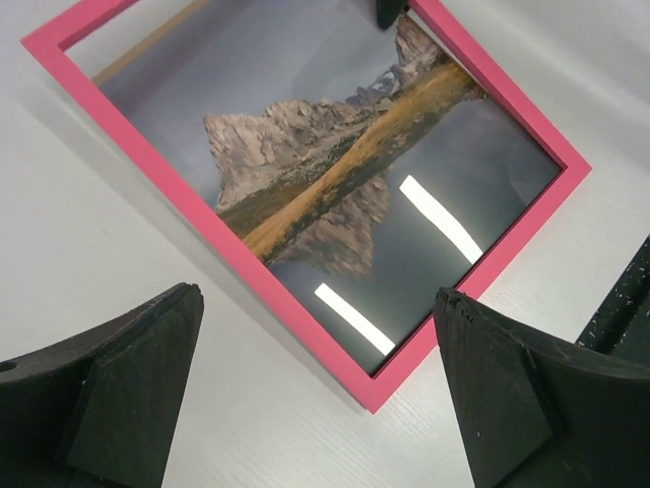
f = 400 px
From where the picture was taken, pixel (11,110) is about 407 millimeters away.
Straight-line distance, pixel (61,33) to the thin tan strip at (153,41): 90 millimeters.
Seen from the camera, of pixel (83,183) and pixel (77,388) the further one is pixel (83,183).
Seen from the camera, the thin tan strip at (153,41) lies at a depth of 439 millimeters.
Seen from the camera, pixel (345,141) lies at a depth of 421 millimeters.
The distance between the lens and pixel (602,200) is 425 millimeters.
